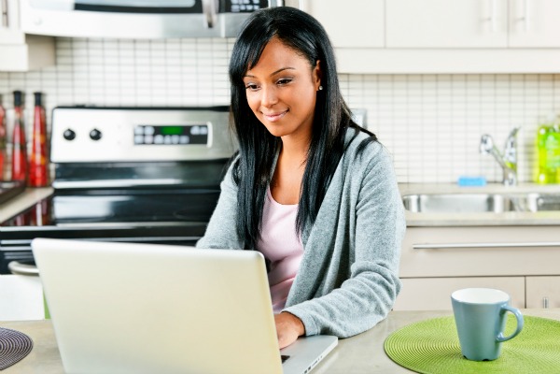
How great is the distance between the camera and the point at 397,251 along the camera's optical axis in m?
1.65

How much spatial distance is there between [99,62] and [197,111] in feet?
1.44

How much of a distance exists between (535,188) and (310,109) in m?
1.61

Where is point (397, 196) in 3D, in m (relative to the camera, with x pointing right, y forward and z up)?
(0.23, 1.71, -0.02)

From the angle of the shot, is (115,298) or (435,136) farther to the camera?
(435,136)

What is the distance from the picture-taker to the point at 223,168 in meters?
2.88

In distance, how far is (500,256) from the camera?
2.70 m

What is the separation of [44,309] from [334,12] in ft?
4.32

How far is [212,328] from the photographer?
3.87 feet

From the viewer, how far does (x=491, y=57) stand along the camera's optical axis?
9.53ft

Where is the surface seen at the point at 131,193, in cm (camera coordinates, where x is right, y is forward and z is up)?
(-53, 309, -2)

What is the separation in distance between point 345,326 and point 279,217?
0.45m

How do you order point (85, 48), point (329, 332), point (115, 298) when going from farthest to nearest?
point (85, 48) → point (329, 332) → point (115, 298)

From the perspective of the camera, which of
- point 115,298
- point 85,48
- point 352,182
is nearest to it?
point 115,298

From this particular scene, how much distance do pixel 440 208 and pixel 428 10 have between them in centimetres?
71

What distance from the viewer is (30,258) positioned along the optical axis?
2.58 m

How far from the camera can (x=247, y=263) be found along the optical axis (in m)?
1.13

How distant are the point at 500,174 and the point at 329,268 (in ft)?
5.64

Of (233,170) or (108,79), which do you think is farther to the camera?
(108,79)

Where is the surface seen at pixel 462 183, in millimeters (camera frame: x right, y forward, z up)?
(674, 3213, 12)

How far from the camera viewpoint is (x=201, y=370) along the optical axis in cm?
121

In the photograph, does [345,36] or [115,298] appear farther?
[345,36]

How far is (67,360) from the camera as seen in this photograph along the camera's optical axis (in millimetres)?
1298
